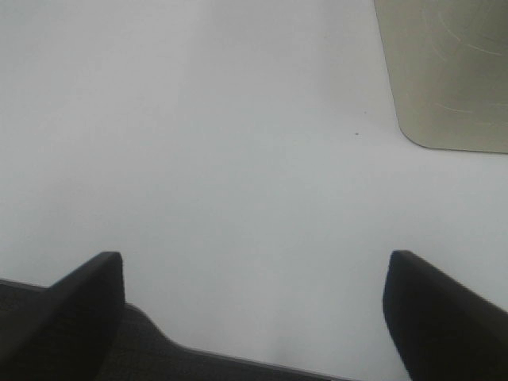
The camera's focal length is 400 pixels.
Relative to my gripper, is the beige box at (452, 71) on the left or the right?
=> Right
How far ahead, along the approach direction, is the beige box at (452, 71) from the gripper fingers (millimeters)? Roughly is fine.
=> 239 mm
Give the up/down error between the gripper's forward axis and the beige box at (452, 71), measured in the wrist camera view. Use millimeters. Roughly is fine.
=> 35 mm up
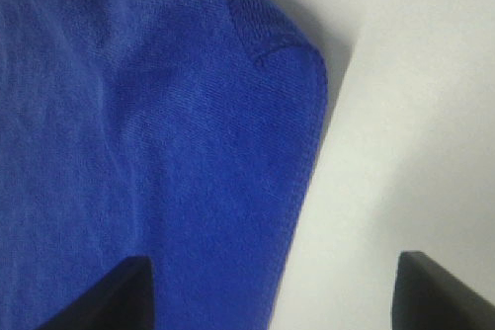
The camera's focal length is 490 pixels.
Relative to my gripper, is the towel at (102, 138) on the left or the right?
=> Left
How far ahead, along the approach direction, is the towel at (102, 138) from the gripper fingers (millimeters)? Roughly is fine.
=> 151 mm
